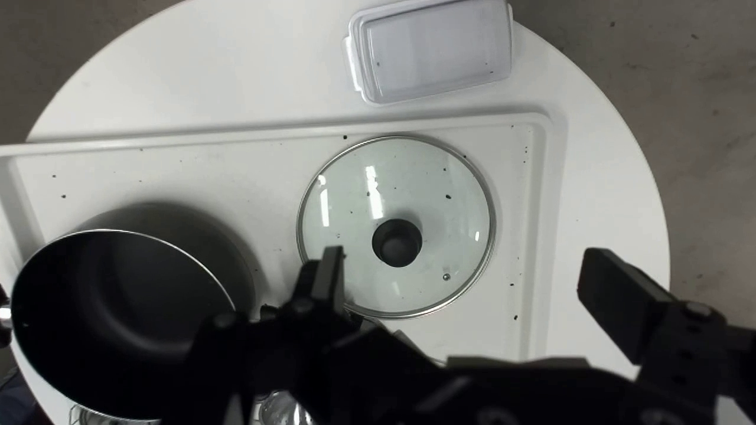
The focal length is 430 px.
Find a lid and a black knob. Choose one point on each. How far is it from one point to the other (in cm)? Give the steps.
Lid: pixel (397, 204), depth ≈ 53.3 cm
Black knob: pixel (397, 238), depth ≈ 49.4 cm
Offset across the image ≈ 3.9 cm
Depth offset = 53.3 − 49.4 = 3.9 cm
Straight-line distance = √(offset across the image² + depth offset²) = √(3.9² + 3.9²) = 5.5 cm
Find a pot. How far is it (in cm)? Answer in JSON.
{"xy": [121, 285], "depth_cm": 56.8}
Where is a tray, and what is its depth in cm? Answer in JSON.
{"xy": [237, 173], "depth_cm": 51.8}
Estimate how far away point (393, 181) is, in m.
0.523
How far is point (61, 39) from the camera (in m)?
1.133
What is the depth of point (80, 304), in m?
0.554
